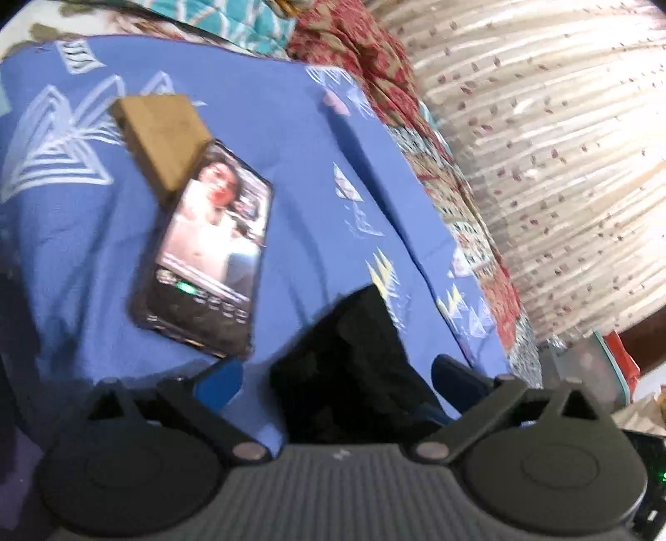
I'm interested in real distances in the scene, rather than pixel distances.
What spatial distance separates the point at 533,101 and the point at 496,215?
1.930 feet

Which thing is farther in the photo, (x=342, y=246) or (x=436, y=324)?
(x=436, y=324)

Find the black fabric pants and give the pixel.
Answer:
(349, 358)

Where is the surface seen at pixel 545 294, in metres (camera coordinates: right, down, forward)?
(1.075, 0.033, 1.404)

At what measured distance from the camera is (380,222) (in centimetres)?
52.4

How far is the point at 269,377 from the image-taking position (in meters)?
0.178

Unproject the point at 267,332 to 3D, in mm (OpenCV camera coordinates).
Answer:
(-48, 28, 196)

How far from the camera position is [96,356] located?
104 millimetres

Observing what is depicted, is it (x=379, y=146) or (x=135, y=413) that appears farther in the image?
(x=379, y=146)

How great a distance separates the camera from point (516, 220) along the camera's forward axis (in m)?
1.295

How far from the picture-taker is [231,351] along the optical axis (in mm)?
157

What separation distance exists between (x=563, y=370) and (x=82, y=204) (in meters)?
1.779

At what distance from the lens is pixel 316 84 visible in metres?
0.520

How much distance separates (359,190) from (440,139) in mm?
843

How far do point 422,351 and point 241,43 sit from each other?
1.874 ft

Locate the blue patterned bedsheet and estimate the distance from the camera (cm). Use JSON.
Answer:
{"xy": [299, 137], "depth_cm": 38.9}

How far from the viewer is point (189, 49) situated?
9.56 inches

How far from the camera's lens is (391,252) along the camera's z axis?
49.9cm

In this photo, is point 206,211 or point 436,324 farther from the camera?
point 436,324
